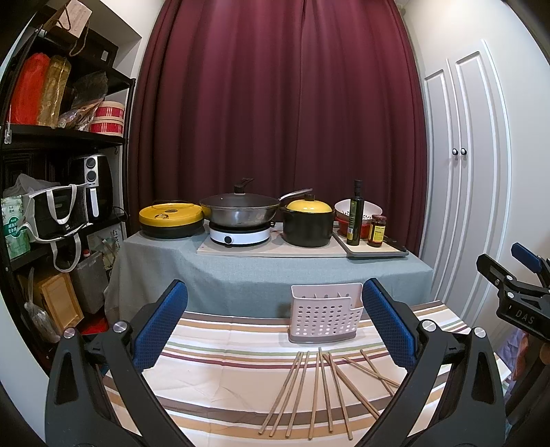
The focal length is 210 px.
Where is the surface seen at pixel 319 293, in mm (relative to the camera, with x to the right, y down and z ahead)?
(113, 185, 522)

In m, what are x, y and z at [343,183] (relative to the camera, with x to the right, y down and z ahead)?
(0.396, -0.225, 1.171)

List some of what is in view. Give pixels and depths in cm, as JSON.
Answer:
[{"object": "maroon curtain", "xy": [275, 103], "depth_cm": 108.1}, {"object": "striped tablecloth", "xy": [220, 371], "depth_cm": 37.8}, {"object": "wooden chopsticks", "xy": [315, 388], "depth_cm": 33.8}]

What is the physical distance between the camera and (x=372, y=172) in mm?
1136

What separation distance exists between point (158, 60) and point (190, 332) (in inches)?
57.24

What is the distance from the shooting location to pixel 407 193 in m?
1.02

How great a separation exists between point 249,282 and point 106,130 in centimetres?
95.2

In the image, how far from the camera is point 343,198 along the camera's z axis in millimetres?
1187

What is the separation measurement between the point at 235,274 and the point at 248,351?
296mm

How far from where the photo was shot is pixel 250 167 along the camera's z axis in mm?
1162

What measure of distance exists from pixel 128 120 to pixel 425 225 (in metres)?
1.88

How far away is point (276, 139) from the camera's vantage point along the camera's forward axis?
1.15m

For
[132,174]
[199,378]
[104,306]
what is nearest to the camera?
[199,378]

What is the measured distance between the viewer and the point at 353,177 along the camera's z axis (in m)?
1.17

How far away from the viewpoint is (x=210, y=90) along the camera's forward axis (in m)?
1.00

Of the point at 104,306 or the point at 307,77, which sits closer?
the point at 104,306

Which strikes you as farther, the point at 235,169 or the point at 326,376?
the point at 235,169

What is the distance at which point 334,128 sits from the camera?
3.529 feet
